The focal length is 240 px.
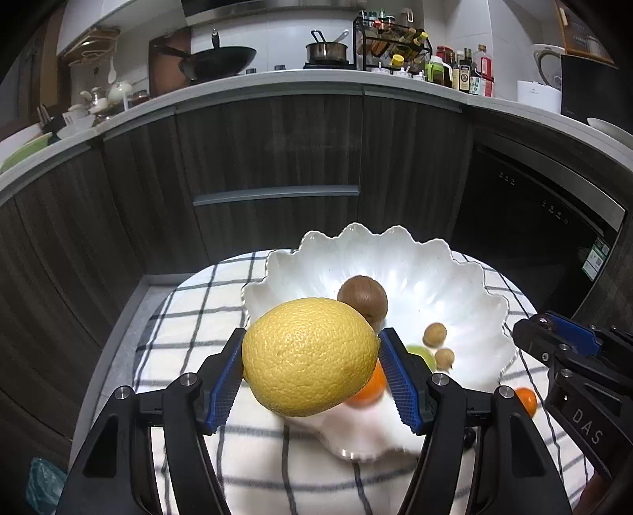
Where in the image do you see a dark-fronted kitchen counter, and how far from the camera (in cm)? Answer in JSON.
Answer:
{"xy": [276, 138], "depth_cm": 66.6}

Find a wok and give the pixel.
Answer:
[225, 59]

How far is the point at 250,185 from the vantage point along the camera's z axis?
0.760m

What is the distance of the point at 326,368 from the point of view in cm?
8.0

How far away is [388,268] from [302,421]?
0.238m

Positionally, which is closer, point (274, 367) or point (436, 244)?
point (274, 367)

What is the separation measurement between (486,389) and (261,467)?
0.688ft

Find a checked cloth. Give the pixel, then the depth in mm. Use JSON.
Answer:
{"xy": [190, 317], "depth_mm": 294}

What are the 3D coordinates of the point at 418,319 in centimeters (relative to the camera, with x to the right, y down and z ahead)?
(13.0, 6.2, 27.8)

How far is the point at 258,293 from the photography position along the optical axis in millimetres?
250

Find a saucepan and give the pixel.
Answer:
[326, 49]

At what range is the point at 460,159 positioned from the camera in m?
0.698

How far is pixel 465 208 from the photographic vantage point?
0.753 meters

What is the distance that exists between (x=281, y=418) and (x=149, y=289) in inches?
44.28

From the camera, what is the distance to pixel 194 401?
6.3cm

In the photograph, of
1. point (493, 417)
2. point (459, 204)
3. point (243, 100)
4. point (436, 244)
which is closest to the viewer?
point (493, 417)

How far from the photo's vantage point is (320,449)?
0.175m

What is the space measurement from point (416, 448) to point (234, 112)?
824 millimetres

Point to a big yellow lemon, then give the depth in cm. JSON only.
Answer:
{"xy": [309, 354], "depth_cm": 8.0}

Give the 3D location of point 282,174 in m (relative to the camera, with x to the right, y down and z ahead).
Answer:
(-0.101, -0.308, 0.743)

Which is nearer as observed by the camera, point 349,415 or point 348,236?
point 349,415

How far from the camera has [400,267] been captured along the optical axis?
1.059 ft
